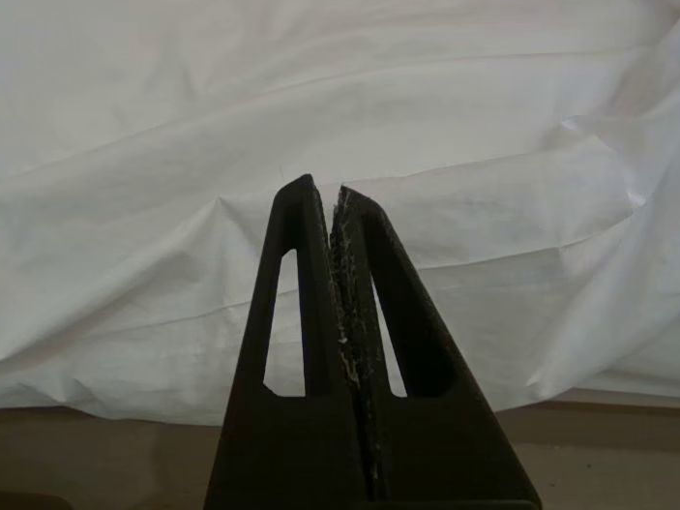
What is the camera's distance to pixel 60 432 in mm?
785

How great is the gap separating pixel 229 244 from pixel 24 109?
0.128m

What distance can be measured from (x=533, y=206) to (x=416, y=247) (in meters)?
0.048

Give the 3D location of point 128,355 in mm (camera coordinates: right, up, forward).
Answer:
(-105, -50, 303)

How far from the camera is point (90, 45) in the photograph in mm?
313

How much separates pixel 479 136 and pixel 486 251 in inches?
2.57

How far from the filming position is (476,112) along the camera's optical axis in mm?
294

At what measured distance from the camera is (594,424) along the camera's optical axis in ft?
2.838

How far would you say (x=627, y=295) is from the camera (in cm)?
27.0

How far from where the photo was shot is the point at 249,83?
0.307 m

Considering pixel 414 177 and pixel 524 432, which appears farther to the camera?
pixel 524 432

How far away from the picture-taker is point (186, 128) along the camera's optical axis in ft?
0.928

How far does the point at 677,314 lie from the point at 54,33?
1.063 feet

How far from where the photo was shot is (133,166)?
27.9 centimetres

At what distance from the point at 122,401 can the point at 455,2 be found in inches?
10.68

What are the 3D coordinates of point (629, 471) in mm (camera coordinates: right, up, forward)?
(367, -277, 836)

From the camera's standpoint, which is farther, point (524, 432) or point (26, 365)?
point (524, 432)

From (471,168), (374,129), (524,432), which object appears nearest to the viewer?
(471,168)

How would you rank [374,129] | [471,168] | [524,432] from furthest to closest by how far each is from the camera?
1. [524,432]
2. [374,129]
3. [471,168]

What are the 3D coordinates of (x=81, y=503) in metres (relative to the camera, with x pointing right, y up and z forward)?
(-0.314, -0.302, 0.738)

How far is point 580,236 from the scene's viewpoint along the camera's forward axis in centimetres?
24.3

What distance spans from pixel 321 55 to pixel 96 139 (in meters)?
0.121

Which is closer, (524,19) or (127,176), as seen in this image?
(127,176)
